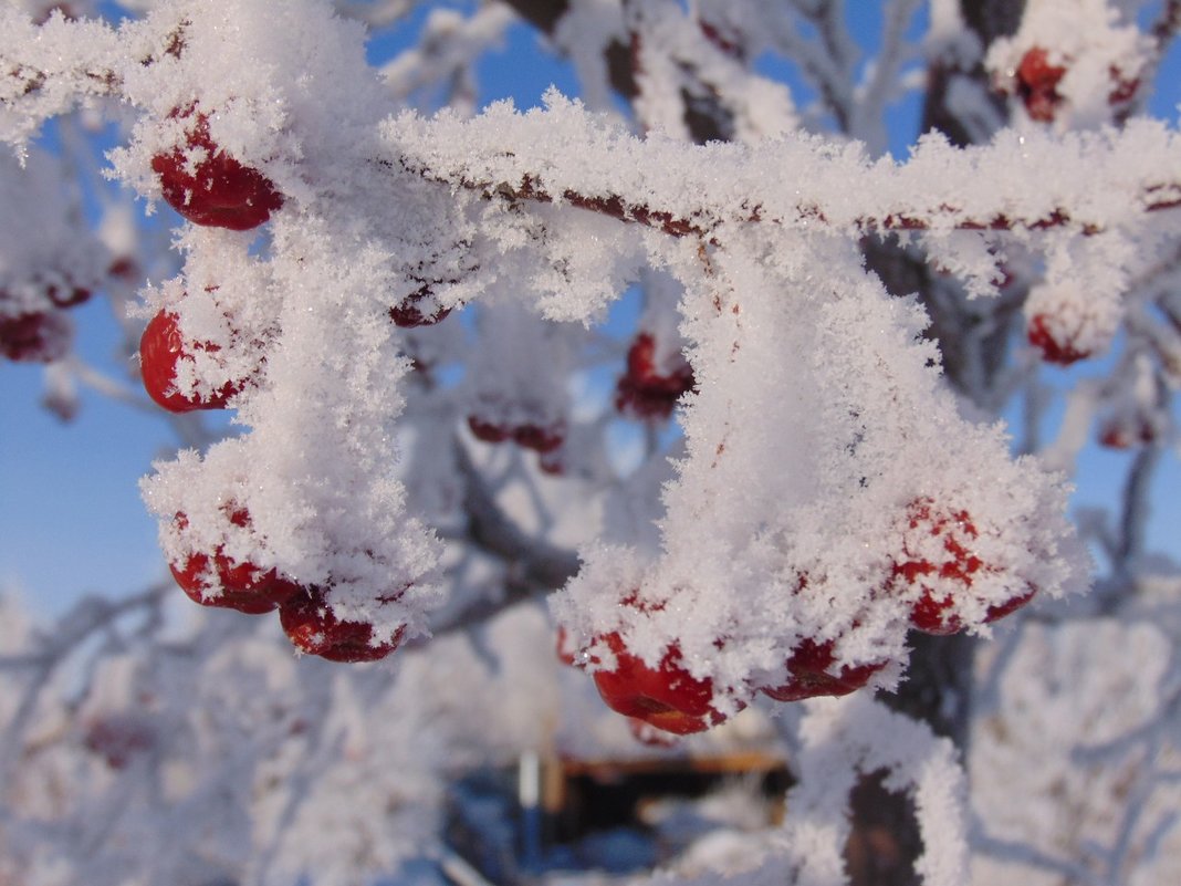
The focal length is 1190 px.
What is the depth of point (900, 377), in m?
0.10
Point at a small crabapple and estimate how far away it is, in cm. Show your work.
Position in the image: (943, 570)
Edge pixels: (915, 500), (964, 626)
Size in the image = sqrt((964 - 915)^2 + (626 - 500)^2) = 135 px
Actual size: about 1.1 cm
Depth = focal length * actual size / size in the image = 1190 * 1.1 / 135 = 9.7 cm
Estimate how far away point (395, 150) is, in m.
0.10
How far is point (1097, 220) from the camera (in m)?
0.08
